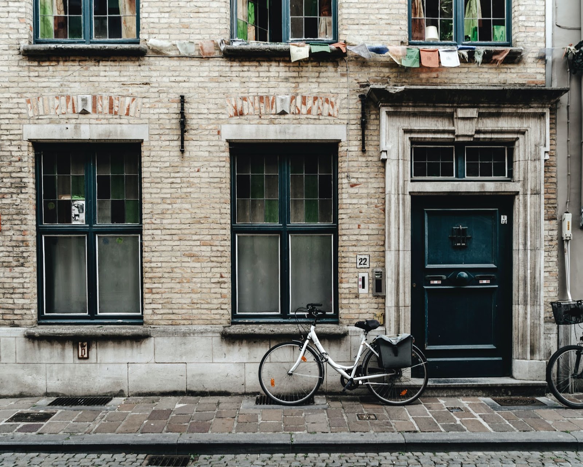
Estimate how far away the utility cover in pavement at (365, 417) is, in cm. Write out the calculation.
Endpoints: (356, 416), (377, 417)
Physical span ≈ 24.7 cm
Apparent span = √((377 - 356)² + (417 - 416)²) = 21 px
Focal length ≈ 460 px
Depth = focal length × physical span / apparent span = 460 × 24.7 / 21 = 541.0 cm
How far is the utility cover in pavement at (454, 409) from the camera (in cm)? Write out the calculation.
Endpoints: (447, 409), (462, 409)
Physical span ≈ 19.1 cm
Apparent span = 462 - 447 = 15 px
Depth = focal length × physical span / apparent span = 460 × 19.1 / 15 = 585.7 cm
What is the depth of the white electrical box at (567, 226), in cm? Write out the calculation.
Endpoints: (567, 212), (566, 240)
Physical span ≈ 38.5 cm
Apparent span = √((567 - 566)² + (240 - 212)²) = 28 px
Depth = focal length × physical span / apparent span = 460 × 38.5 / 28 = 632.5 cm
